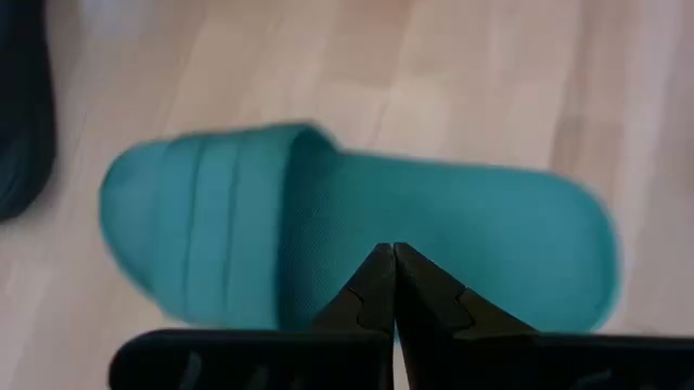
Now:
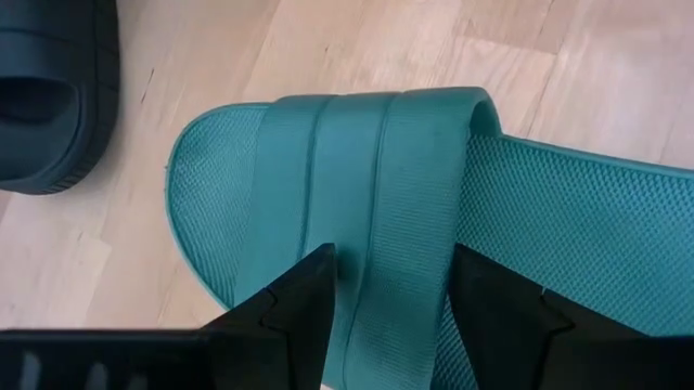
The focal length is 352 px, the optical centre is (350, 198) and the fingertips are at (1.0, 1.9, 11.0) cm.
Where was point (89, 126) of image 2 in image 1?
[29, 165]
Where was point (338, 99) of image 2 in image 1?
[213, 136]
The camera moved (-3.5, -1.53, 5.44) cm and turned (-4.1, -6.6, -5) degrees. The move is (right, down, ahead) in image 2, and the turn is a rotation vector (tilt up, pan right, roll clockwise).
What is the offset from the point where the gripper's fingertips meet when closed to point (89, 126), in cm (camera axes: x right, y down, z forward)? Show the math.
Match in image 1: (29, 165)
Lens distortion: small
Without the rotation = (29, 165) rotated by (4.1, 6.6, 5) degrees = (98, 119)
Shift in x = 98 - 89 = 9 px, too small to triangulate
Depth ≈ 18.8 cm
Right of the camera ≈ -14.1 cm
Down from the camera ≈ -3.9 cm
From the fingertips = (right, down, depth) - fingertips = (-14.1, -3.9, 18.8) - (1.0, 1.9, 11.0) = (-15.1, -5.8, 7.8) cm
Between the fingers? no
